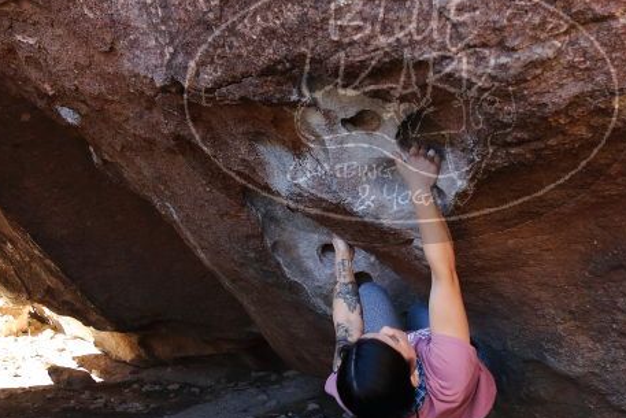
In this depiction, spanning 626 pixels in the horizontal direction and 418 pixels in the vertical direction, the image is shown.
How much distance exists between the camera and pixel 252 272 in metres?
2.49

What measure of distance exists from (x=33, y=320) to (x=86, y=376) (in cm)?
97

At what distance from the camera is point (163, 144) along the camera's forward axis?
213 cm

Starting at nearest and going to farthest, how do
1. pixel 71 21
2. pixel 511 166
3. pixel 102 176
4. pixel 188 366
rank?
pixel 511 166 < pixel 71 21 < pixel 102 176 < pixel 188 366

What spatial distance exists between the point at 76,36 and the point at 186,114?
0.91 feet

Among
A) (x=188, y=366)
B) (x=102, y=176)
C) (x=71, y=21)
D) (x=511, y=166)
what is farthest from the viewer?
(x=188, y=366)

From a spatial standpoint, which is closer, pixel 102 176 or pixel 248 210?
pixel 248 210

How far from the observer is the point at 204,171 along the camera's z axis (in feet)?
7.08

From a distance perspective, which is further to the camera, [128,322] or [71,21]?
[128,322]

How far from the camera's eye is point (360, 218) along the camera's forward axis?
1.91 m

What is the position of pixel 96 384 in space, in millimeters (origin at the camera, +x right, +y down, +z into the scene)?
(-844, 689, 3788)

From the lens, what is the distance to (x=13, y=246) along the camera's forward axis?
3.64 metres

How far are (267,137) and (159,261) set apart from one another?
1588 millimetres

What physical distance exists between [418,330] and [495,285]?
0.22 meters

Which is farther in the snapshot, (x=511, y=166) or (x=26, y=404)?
(x=26, y=404)

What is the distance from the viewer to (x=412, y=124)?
168 cm

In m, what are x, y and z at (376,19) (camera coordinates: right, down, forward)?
(0.10, -0.30, 1.50)

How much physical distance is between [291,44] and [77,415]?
7.18 ft

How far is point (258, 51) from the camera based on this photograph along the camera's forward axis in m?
1.64

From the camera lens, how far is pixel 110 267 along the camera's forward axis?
341 centimetres

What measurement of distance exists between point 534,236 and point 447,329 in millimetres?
258

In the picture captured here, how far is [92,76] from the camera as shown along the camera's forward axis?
2.01m

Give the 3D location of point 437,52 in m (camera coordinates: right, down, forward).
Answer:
(0.20, -0.25, 1.49)
